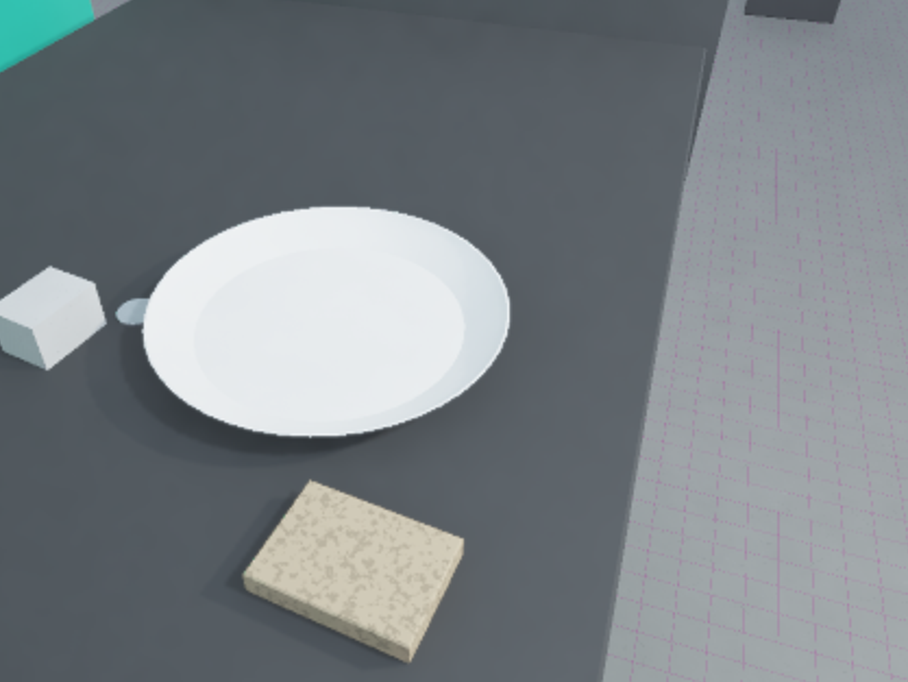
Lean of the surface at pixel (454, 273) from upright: 60°
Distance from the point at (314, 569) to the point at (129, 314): 8.0in
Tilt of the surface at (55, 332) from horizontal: 90°
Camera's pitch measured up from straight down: 49°
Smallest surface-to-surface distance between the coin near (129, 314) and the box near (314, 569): 6.1in
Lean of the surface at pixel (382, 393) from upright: 90°
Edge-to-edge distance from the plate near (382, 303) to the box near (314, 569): 0.8in
